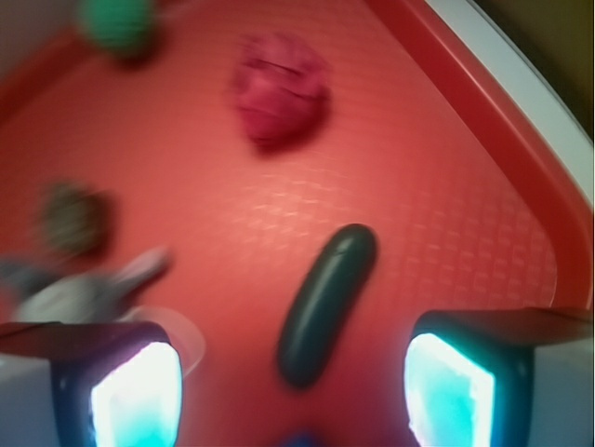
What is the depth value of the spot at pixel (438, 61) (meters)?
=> 0.149 meters.
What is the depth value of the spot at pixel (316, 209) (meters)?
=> 0.146 meters.
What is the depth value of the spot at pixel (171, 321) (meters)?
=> 0.142 meters.
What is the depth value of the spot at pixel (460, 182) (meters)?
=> 0.144 meters.
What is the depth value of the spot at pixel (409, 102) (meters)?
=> 0.152 meters.
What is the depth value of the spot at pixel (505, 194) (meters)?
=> 0.141 meters.
